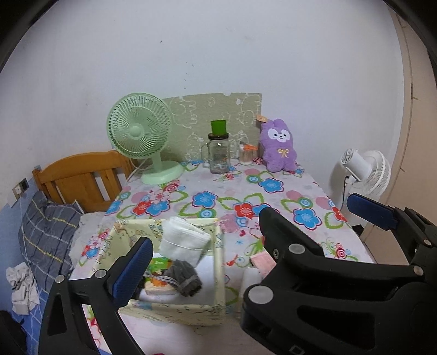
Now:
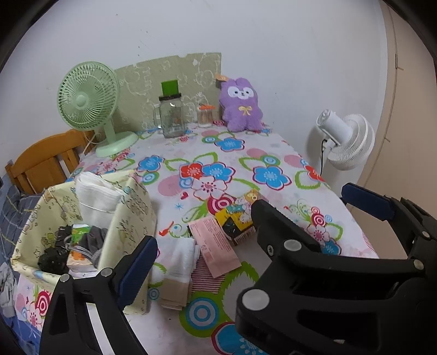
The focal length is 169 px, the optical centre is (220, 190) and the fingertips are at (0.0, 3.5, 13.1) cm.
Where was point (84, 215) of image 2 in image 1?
[167, 249]
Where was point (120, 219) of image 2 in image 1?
[221, 260]
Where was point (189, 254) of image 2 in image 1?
[256, 280]
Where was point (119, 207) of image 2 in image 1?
[219, 251]
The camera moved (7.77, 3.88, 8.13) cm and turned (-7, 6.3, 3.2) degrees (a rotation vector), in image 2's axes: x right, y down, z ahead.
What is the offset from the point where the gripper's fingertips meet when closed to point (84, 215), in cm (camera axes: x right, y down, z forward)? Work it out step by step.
Match in image 1: (167, 249)
Lens distortion: too large to triangulate
Depth by eye ≈ 18.1 cm
Right of the camera ≈ -19.3 cm
Down from the camera ≈ 3.4 cm
Offset = (right, down, depth) - fingertips = (-19.3, 3.4, 18.1) - (0.0, 3.5, 13.1) = (-19.3, -0.1, 5.0) cm
Would the fingertips close on that exact spot? no
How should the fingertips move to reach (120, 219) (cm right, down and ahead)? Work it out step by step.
Match in image 1: (221, 260)
Lens distortion: too large to triangulate
Depth by eye ≈ 13.7 cm
Right of the camera ≈ -9.4 cm
Down from the camera ≈ 2.7 cm
Offset = (right, down, depth) - fingertips = (-9.4, 2.7, 13.7) - (0.0, 3.5, 13.1) = (-9.4, -0.8, 0.6) cm
Would the fingertips close on that exact spot? no
